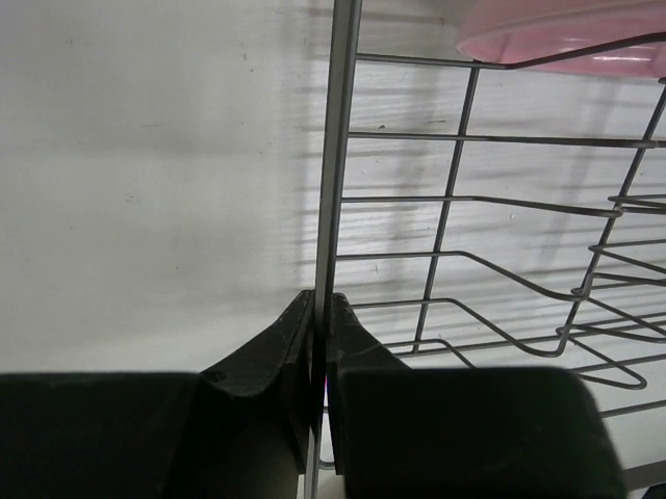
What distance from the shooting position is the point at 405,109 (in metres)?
0.196

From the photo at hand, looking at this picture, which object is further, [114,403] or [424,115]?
[424,115]

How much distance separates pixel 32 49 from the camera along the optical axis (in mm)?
149

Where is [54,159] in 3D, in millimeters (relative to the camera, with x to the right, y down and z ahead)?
(-118, -40, 169)

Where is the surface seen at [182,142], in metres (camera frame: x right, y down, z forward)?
(-0.068, -0.050, 0.179)

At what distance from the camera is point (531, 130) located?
0.220 meters

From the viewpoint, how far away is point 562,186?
9.62 inches

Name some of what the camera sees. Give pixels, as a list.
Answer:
- dish rack (338, 156)
- pink plate (562, 26)

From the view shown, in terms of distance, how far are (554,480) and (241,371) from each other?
2.32 inches

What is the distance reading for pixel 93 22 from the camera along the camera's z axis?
0.150m

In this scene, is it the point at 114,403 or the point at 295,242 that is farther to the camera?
the point at 295,242

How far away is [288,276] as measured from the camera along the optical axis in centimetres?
22.8

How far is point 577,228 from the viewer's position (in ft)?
0.869

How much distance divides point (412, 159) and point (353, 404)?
19.2cm

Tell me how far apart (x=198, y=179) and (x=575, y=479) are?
0.186 m

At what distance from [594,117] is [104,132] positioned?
9.83 inches

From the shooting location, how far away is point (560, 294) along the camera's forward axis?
0.288 m

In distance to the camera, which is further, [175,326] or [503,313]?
[503,313]
